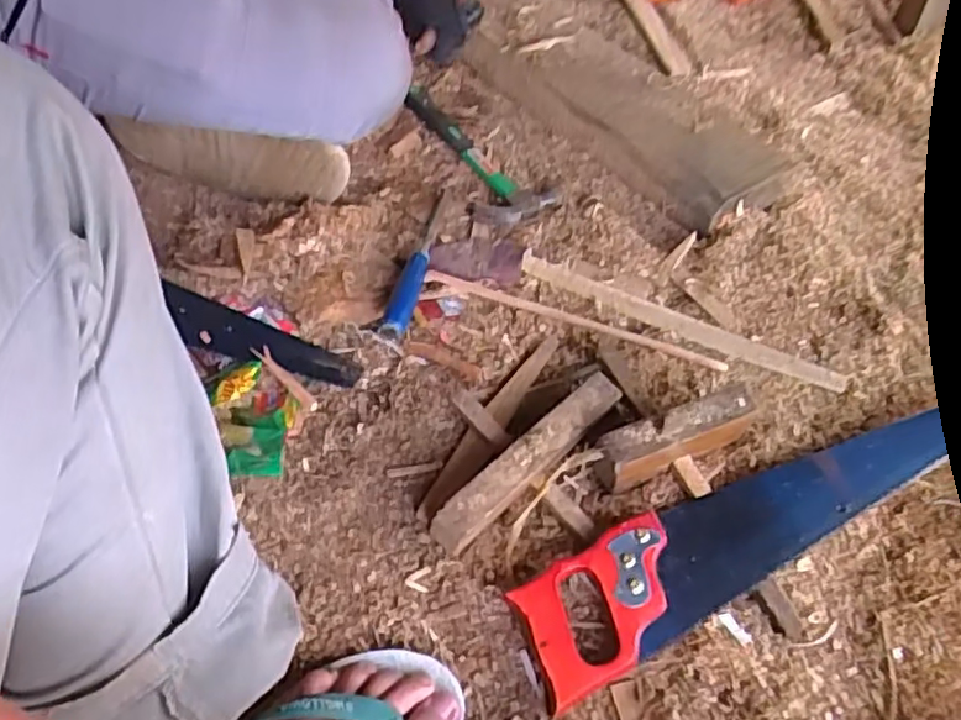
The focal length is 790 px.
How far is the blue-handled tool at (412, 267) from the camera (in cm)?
78.9
